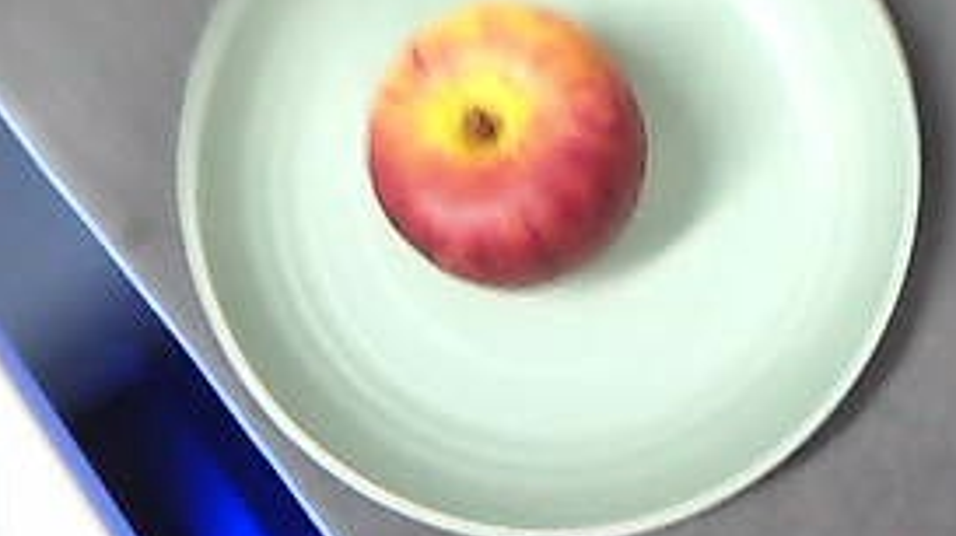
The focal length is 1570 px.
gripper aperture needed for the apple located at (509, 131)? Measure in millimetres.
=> about 71 millimetres
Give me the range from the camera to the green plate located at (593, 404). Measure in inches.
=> about 16.9 inches
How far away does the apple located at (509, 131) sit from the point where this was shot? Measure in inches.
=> about 15.2 inches
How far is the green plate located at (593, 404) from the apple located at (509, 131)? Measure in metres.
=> about 0.089 metres
